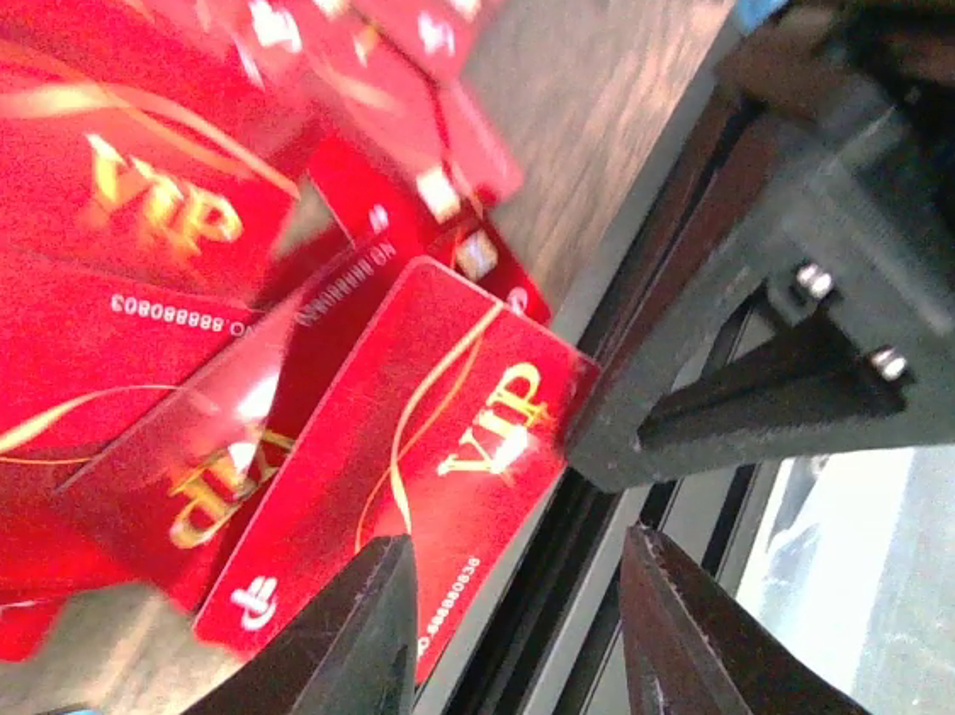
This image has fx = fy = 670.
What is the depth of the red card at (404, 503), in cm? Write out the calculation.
Actual span ≈ 5.0 cm
Edges: (301, 438), (495, 561)
Span in pixels = √((495 - 301)² + (561 - 438)²) = 230 px
Depth = focal length × actual span / span in pixels = 670 × 5.0 / 230 = 14.6 cm
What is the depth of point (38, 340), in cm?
11.6
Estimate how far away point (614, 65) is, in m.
0.214
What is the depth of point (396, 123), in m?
0.165
